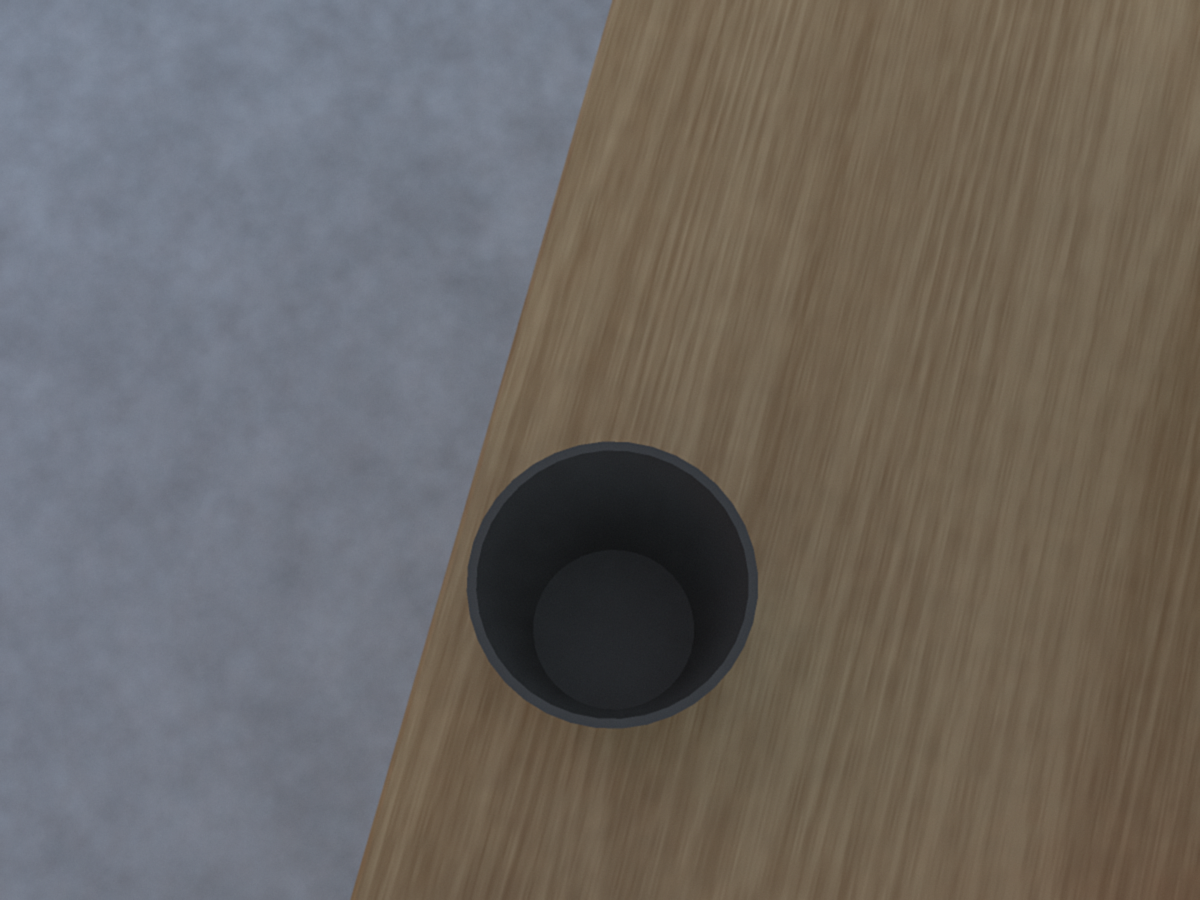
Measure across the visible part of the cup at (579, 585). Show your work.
Real size ≈ 9.1 cm
Endpoints: (467, 585), (757, 585)
Size in the image = 757 − 467 = 290 px
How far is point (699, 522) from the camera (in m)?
0.61
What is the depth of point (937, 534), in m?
0.68
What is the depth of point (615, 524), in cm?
65.3
